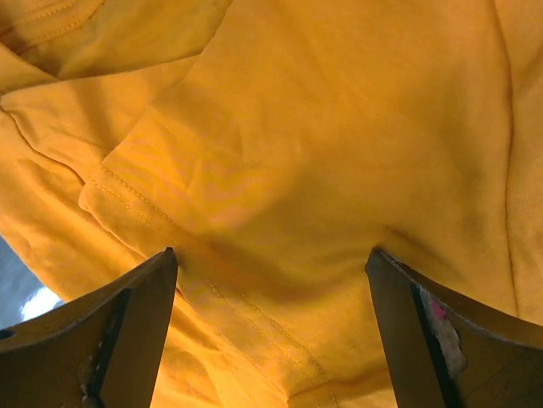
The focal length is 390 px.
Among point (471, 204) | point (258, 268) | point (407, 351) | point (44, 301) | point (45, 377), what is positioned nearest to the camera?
point (45, 377)

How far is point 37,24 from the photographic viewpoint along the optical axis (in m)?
0.153

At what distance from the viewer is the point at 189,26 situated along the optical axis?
141 millimetres

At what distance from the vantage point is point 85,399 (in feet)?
0.260

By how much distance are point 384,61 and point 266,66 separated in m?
0.040

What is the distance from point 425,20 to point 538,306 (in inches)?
4.08

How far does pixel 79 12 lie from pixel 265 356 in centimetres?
15.2

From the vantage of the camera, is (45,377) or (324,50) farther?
(324,50)

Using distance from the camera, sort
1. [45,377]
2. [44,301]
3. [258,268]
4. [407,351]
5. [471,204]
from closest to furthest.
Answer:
[45,377] < [407,351] < [471,204] < [258,268] < [44,301]

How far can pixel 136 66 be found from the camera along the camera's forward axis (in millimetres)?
149

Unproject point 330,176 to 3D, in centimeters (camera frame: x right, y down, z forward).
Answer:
(2.1, -1.0, 13.8)

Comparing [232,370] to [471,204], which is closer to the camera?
[471,204]

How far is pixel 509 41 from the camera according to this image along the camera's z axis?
0.389 feet

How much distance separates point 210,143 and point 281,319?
0.238 feet

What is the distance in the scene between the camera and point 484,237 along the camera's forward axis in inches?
5.11

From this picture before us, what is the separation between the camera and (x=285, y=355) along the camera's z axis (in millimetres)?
153

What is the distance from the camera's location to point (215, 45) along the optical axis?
5.41 inches

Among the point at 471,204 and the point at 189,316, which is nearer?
the point at 471,204

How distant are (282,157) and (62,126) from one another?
8.9 centimetres

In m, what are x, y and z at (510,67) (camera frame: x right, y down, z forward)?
(0.075, -0.043, 0.120)

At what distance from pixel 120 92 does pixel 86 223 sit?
0.056 meters

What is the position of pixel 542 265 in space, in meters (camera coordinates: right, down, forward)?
(0.091, 0.020, 0.127)

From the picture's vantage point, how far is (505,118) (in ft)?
0.403
